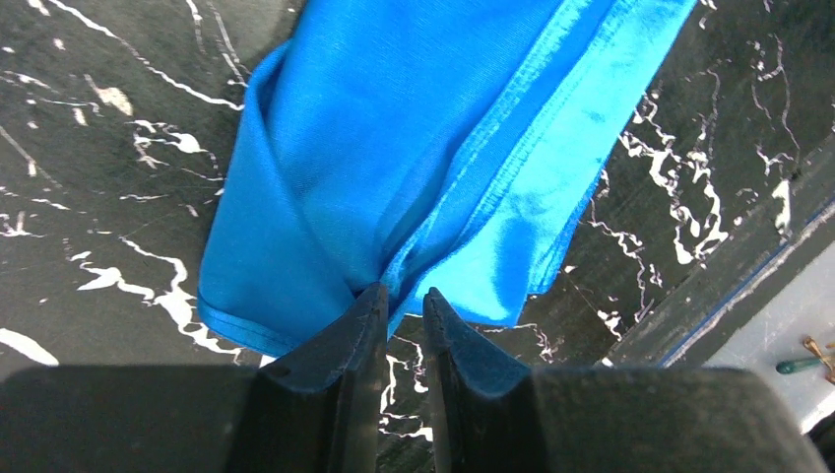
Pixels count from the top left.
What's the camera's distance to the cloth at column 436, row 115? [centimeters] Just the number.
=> 15.4
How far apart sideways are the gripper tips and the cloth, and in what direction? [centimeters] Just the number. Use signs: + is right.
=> 1.2
